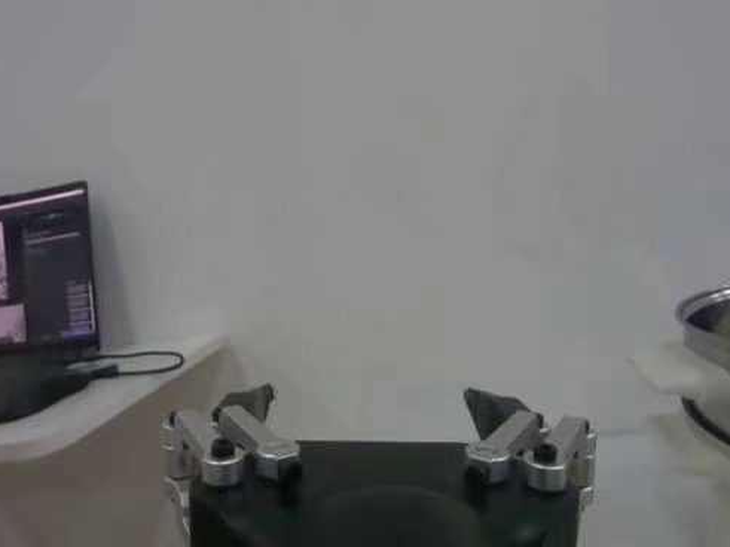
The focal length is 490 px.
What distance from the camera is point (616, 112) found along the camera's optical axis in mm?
632

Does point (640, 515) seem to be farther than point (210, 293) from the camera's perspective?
No

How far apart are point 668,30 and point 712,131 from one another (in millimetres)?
138

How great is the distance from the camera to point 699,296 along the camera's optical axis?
0.445 m

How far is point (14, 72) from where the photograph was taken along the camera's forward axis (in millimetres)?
719

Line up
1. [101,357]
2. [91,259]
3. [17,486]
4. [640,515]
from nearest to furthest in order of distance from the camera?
[640,515] < [101,357] < [91,259] < [17,486]

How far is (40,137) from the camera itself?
0.720 metres

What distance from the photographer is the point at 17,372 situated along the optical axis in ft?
1.557

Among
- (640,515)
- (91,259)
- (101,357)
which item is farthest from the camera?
(91,259)

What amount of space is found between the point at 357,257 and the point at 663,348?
38.8cm

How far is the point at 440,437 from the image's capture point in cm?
68.8

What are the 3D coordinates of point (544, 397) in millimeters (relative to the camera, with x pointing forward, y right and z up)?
(669, 244, -169)

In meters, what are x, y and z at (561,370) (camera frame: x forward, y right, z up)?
(0.664, 0.264, -0.131)

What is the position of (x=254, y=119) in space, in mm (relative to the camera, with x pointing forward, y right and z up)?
(684, -155, 216)

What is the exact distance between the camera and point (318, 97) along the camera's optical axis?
26.46 inches

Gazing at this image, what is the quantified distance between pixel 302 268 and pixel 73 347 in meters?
0.344

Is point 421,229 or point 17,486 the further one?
point 17,486

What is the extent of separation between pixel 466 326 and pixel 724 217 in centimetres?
35.1

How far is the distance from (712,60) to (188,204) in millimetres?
713

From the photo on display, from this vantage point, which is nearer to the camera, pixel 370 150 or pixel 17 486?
pixel 370 150

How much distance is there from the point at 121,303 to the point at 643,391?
0.748 m

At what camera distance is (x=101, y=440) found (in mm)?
743

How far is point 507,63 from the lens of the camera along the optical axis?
642 mm
